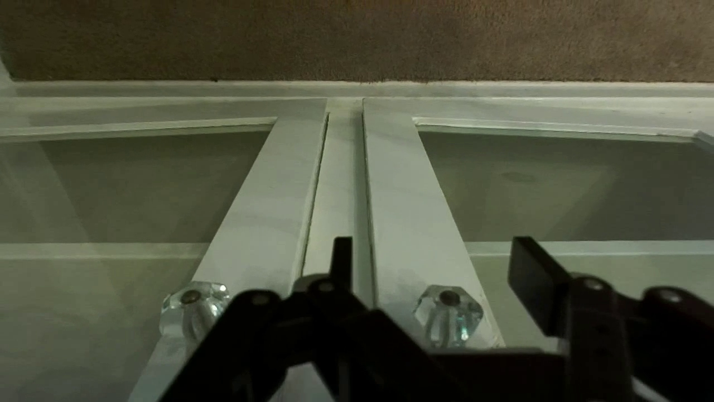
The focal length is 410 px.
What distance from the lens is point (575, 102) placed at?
1.941 feet

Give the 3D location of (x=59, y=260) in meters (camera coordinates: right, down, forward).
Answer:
(-0.244, 0.046, 0.332)

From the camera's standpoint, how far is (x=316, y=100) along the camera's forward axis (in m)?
0.556

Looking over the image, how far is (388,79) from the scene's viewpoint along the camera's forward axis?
0.644 metres

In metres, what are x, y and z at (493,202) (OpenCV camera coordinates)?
(0.209, -0.002, 0.642)

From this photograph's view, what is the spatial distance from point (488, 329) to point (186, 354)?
13.9 centimetres

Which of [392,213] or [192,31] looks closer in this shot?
[392,213]

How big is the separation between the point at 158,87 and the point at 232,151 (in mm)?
192

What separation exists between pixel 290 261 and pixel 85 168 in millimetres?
477

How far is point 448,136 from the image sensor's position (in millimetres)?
534

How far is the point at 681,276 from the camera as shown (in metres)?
0.357

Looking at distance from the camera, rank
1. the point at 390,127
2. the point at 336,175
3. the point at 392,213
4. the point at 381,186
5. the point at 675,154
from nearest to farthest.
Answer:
the point at 392,213 < the point at 381,186 < the point at 336,175 < the point at 390,127 < the point at 675,154

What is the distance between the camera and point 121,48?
61.7cm

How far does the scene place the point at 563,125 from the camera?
513 millimetres

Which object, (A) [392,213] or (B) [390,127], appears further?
(B) [390,127]

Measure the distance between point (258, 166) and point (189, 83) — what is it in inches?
14.08

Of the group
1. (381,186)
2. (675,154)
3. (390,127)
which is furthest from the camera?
(675,154)

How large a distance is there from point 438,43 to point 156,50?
0.427m

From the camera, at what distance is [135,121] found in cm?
50.8

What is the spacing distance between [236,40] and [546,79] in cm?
48.7

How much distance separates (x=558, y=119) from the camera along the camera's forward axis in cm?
52.4

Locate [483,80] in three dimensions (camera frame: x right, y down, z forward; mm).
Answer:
(196, -197, 649)

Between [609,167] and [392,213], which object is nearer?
[392,213]
